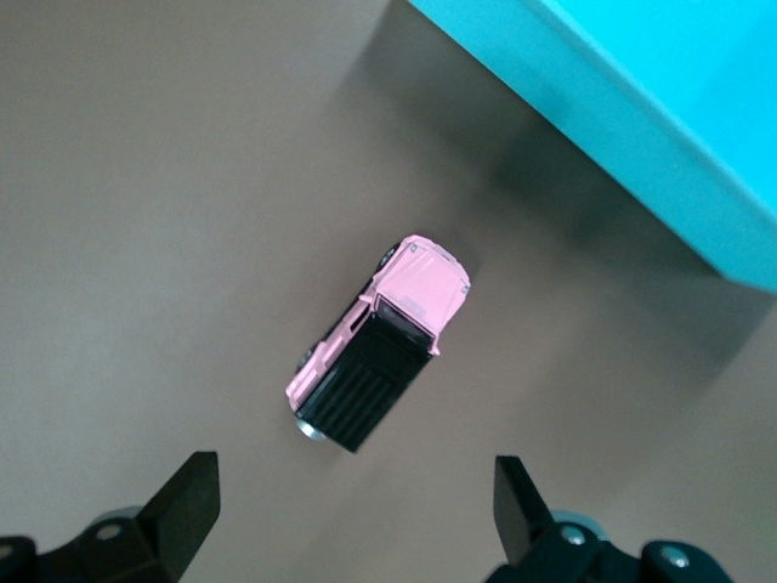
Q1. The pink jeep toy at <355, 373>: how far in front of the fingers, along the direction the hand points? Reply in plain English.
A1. Projected onto the approach axis, the distance from the fingertips to the pink jeep toy at <355, 373> comes to 0.095m.

